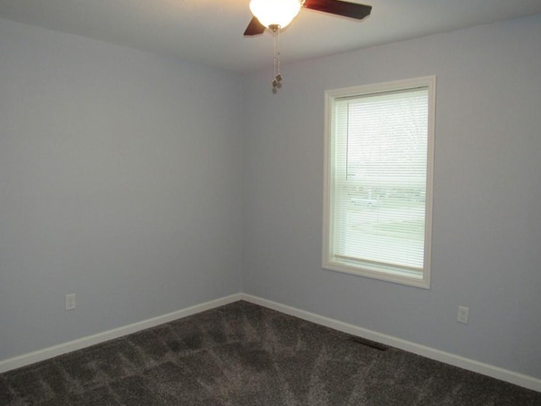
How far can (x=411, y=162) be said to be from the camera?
320cm

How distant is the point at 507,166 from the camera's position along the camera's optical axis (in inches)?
106

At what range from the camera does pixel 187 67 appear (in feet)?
12.5

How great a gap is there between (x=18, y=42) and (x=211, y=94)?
1699 mm

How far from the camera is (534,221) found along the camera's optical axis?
8.57ft

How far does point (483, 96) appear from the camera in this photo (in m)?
2.77

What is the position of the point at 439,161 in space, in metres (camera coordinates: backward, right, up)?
(-2.99, 1.26, 0.31)

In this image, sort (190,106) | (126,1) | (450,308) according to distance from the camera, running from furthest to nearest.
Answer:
(190,106) → (450,308) → (126,1)

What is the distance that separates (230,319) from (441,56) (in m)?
2.90

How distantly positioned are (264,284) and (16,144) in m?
2.56

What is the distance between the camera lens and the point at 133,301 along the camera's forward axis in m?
3.57

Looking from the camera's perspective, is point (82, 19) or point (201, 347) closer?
point (82, 19)

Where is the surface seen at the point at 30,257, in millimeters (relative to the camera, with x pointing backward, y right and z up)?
(-2943, -1750, -400)

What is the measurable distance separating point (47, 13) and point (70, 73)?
1.68 feet

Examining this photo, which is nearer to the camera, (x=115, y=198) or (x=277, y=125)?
(x=115, y=198)

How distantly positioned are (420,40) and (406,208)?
4.27 ft

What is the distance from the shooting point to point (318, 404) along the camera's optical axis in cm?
248

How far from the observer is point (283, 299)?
4.09 m

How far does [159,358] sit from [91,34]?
8.26ft

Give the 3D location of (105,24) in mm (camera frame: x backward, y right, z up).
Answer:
(-2850, -1167, 1260)

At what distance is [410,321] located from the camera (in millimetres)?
3212

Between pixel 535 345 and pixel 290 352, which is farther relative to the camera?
pixel 290 352

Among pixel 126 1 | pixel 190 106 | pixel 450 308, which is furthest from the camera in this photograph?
pixel 190 106
